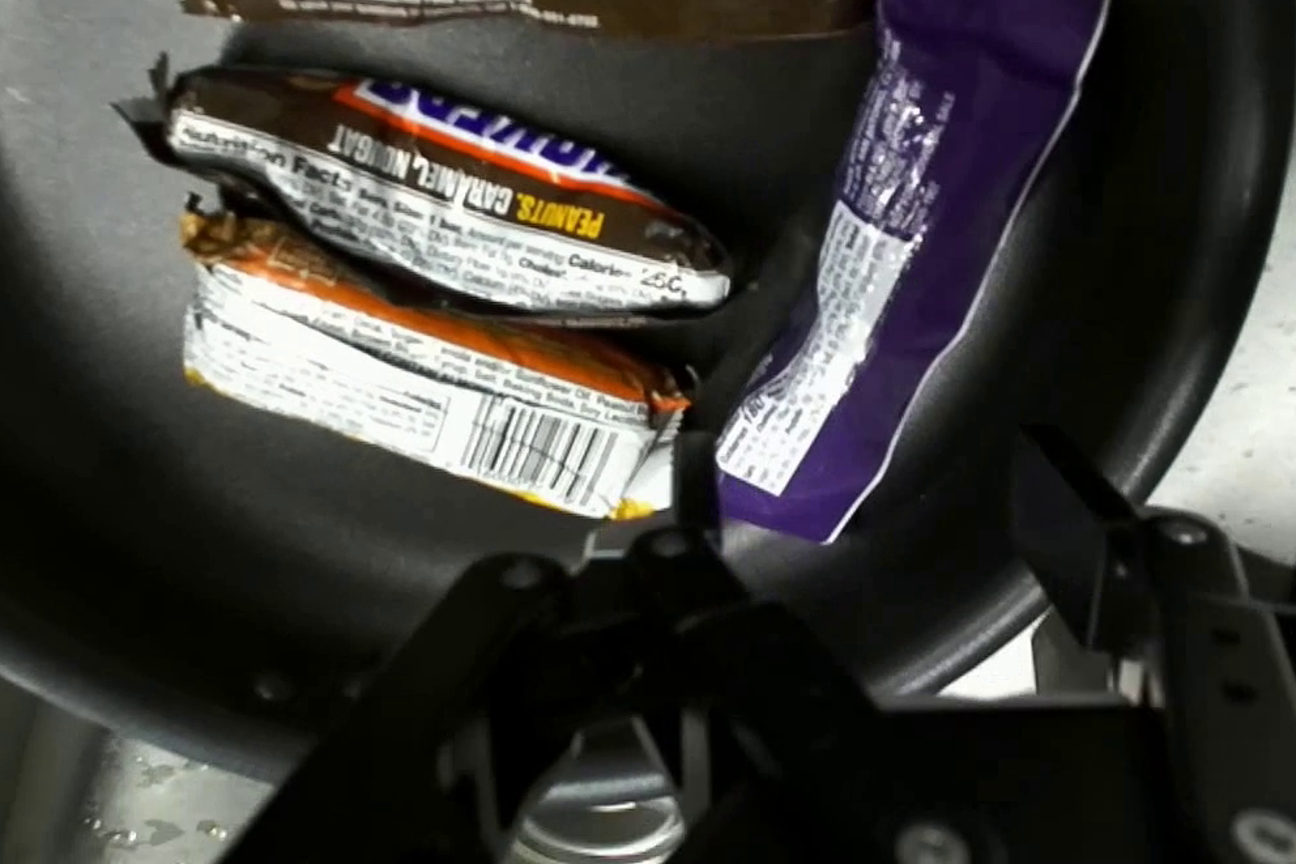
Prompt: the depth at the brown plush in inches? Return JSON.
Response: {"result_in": null}

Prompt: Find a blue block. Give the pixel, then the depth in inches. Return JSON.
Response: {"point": null, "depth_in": null}

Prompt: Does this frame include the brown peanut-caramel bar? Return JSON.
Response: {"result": true}

